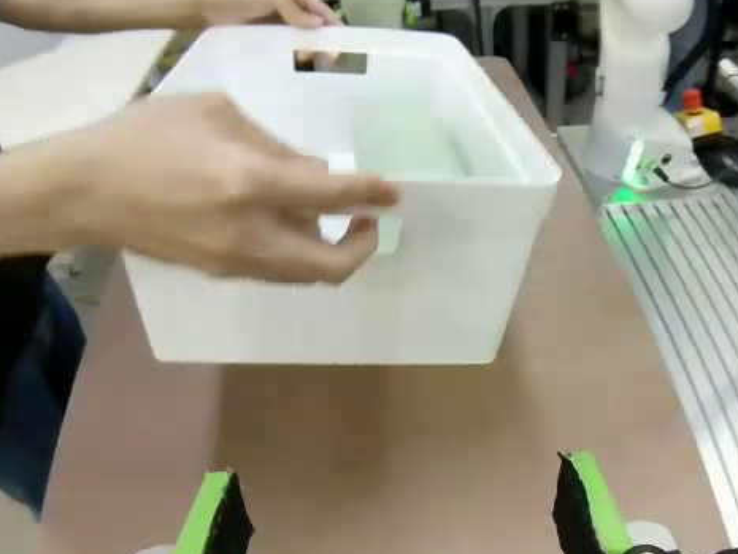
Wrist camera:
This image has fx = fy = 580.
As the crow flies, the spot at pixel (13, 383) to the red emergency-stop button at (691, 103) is 46.9 in.
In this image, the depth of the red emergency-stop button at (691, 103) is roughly 37.1 in.
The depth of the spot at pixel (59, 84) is 49.8 in.
